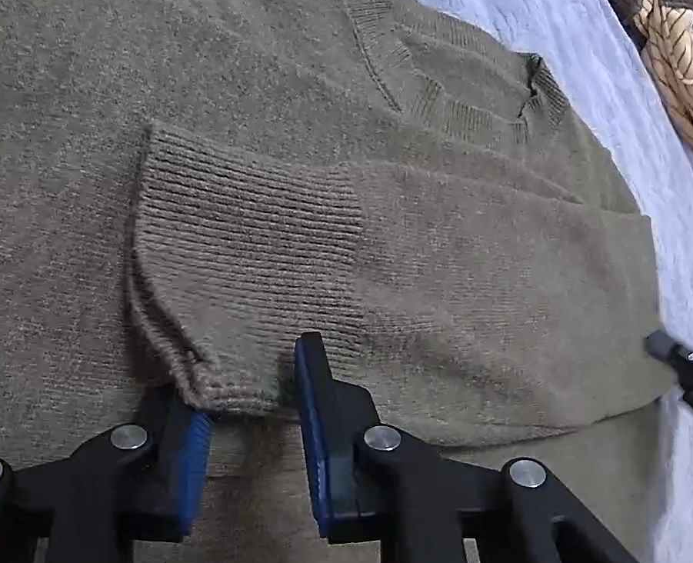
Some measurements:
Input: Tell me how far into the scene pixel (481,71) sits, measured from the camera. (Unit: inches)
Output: 9.6 inches
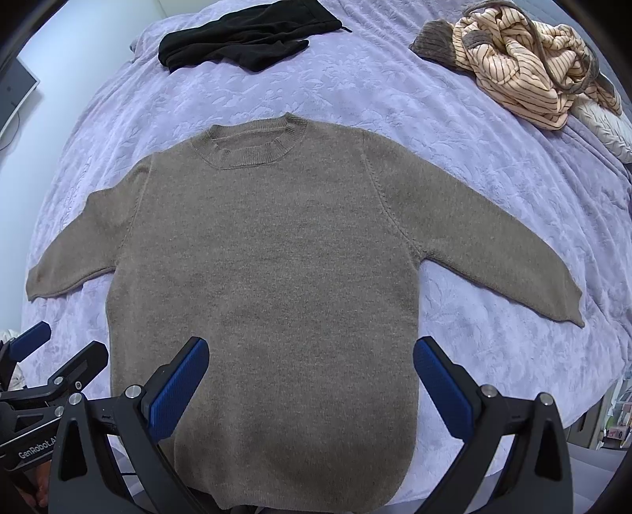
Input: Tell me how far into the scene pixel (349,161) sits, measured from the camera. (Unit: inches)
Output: 12.0 inches
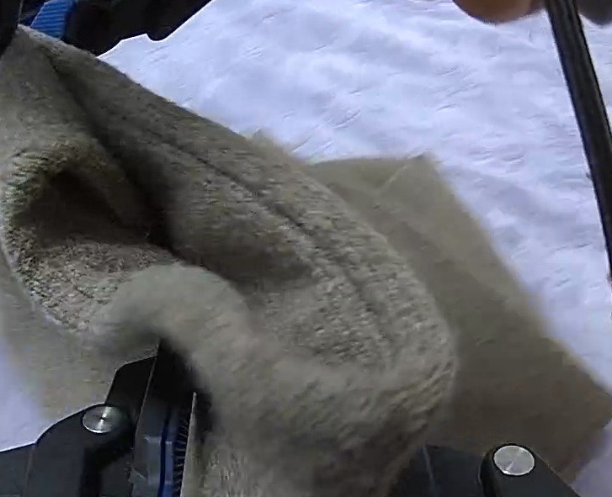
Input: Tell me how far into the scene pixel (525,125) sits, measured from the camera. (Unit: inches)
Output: 15.4 inches
